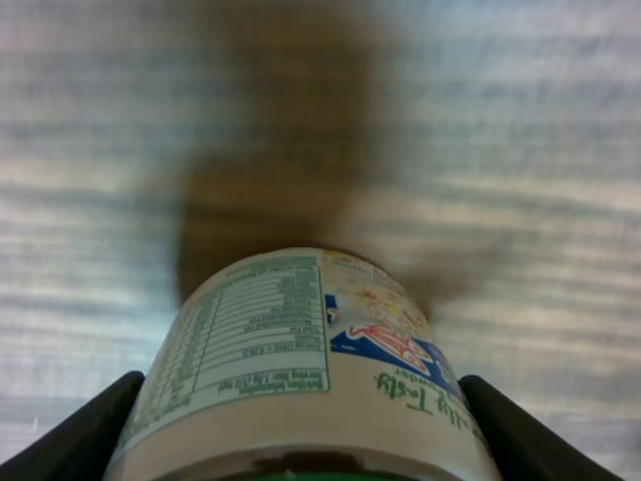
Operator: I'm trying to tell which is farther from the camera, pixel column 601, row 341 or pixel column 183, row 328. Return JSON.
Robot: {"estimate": "pixel column 601, row 341"}
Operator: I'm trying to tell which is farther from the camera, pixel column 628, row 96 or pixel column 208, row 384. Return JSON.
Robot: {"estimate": "pixel column 628, row 96"}
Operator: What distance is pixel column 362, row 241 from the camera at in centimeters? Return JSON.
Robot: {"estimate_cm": 10.5}
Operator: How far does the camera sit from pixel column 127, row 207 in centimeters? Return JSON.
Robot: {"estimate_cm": 9.9}
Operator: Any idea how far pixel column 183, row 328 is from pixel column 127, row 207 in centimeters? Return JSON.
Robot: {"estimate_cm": 3.3}
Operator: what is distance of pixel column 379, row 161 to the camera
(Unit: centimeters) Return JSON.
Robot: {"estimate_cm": 9.6}
